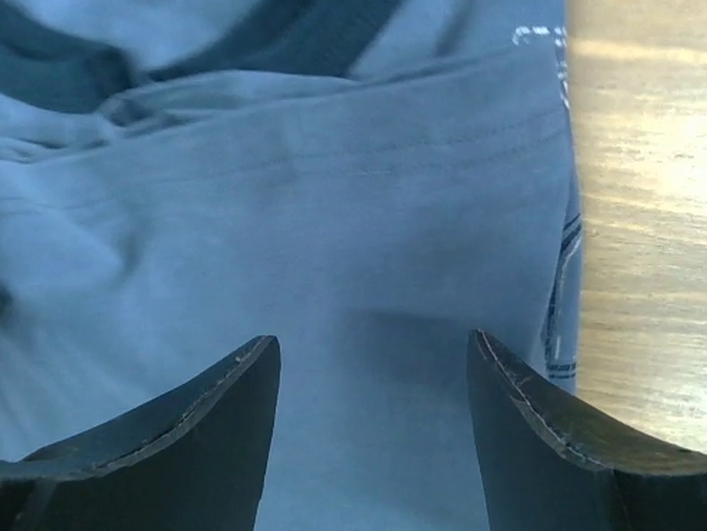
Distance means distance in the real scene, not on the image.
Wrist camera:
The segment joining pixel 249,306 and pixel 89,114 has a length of 3.4 inches.
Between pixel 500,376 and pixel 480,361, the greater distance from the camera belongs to pixel 480,361.
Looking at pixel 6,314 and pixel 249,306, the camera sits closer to pixel 249,306.
